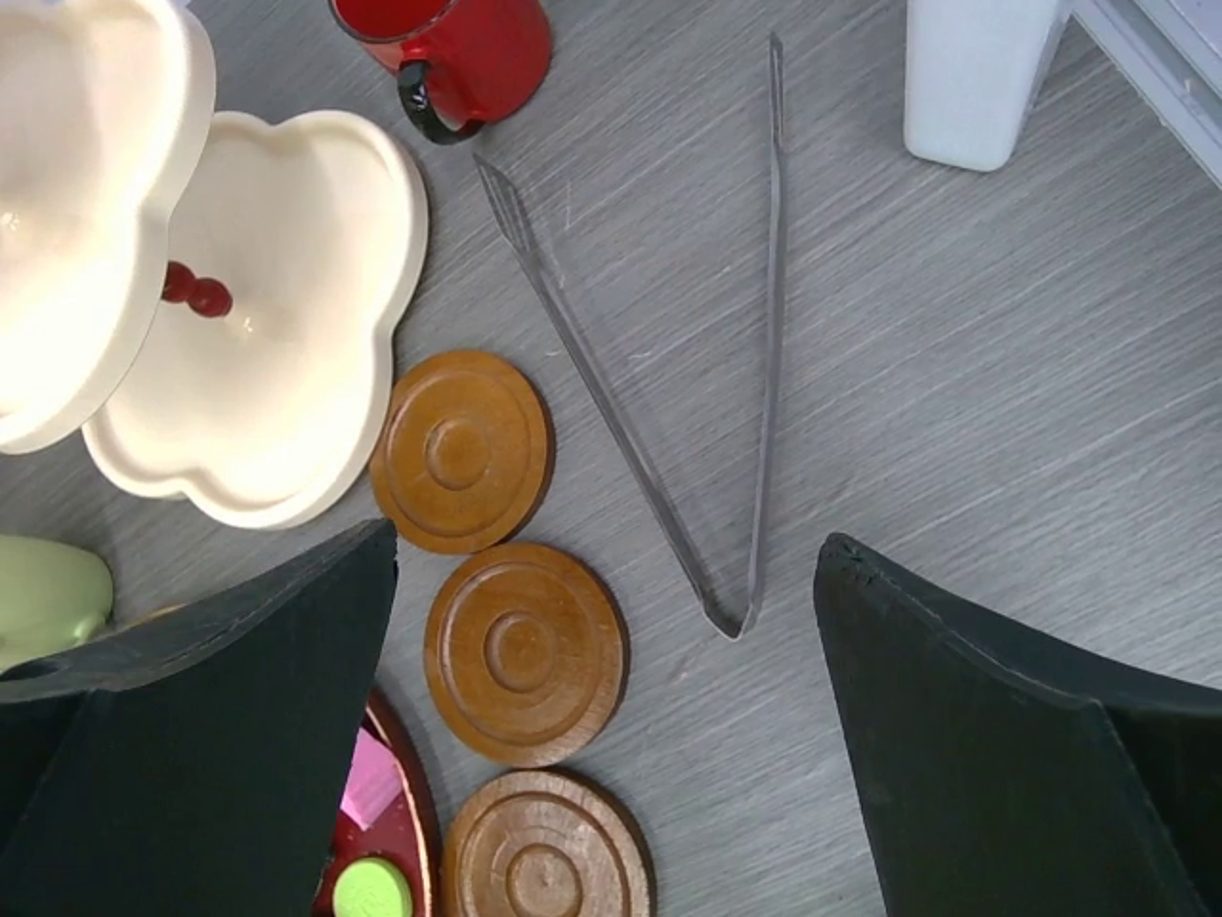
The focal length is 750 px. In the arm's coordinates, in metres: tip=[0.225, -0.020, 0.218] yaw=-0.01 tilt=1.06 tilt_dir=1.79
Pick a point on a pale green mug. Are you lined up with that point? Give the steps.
Pale green mug: at (58, 587)
Where the gripper would land if lowered straight down: (774, 558)
Error right in the image ~ -0.420 m
Error up in the image ~ -0.022 m
Image right, in the arm's axes = (cos(yaw), sin(yaw)) = (cos(-0.01), sin(-0.01)) = (1.000, -0.010)
Image up, in the arm's axes = (-sin(yaw), cos(yaw)) = (0.010, 1.000)
Move = error right * image right + error up * image up = -0.420 * (1.000, -0.010) + (-0.022) * (0.010, 1.000) = (-0.420, -0.018) m
Goal = tip + move = (0.225, -0.020) + (-0.420, -0.018) = (-0.195, -0.038) m
Length of the move = sqrt((-0.420)**2 + (-0.018)**2) = 0.420 m
Lined up (within 0.02 m)? 0.420 >= 0.02, so no
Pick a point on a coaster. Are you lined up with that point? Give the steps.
Coaster: at (524, 635)
Where the gripper would land if lowered straight down: (774, 558)
Error right in the image ~ -0.123 m
Error up in the image ~ -0.039 m
Image right, in the arm's axes = (cos(yaw), sin(yaw)) = (cos(-0.01), sin(-0.01)) = (1.000, -0.010)
Image up, in the arm's axes = (-sin(yaw), cos(yaw)) = (0.010, 1.000)
Move = error right * image right + error up * image up = -0.123 * (1.000, -0.010) + (-0.039) * (0.010, 1.000) = (-0.123, -0.038) m
Goal = tip + move = (0.225, -0.020) + (-0.123, -0.038) = (0.102, -0.058) m
Length of the move = sqrt((-0.123)**2 + (-0.038)**2) = 0.129 m
Lined up (within 0.02 m)? 0.129 >= 0.02, so no
